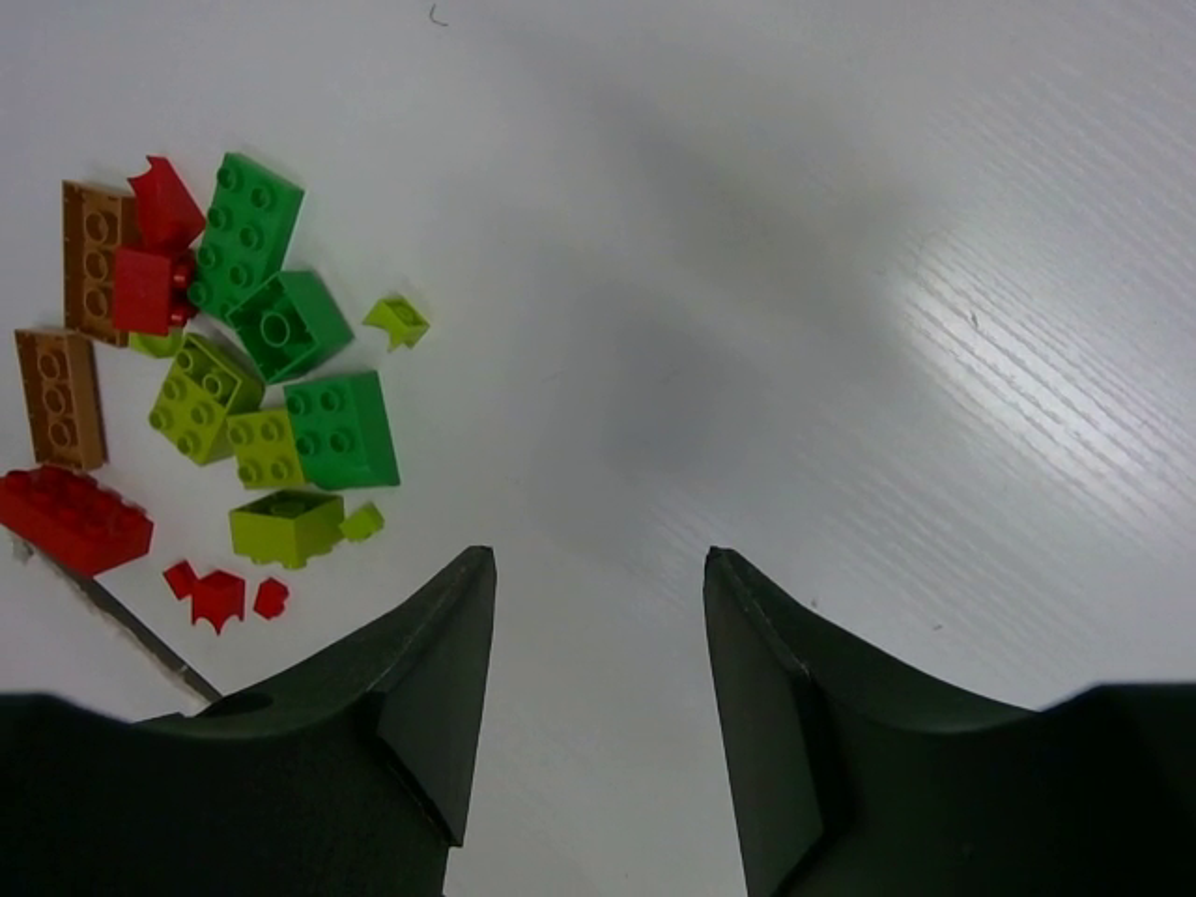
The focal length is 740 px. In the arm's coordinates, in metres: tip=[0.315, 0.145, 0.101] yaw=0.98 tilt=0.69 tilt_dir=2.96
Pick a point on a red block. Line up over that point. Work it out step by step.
Red block: pixel (51, 505)
Where the gripper would land: (706, 444)
Offset right in the image ≈ -0.297 m
Offset up in the image ≈ -0.042 m
Image right, in the arm's axes = (cos(yaw), sin(yaw)) = (cos(0.98), sin(0.98)) = (0.557, 0.830)
Image up, in the arm's axes = (-sin(yaw), cos(yaw)) = (-0.830, 0.557)
Move = offset right × image right + offset up × image up = -0.297 × (0.557, 0.830) + (-0.042) × (-0.830, 0.557) = (-0.131, -0.270) m
Target = tip + move = (0.315, 0.145) + (-0.131, -0.270) = (0.184, -0.125) m
Length of the move = √((-0.131)² + (-0.270)²) = 0.300 m
Lined up to begin with (within 0.02 m)? 0.300 ≥ 0.02, so no
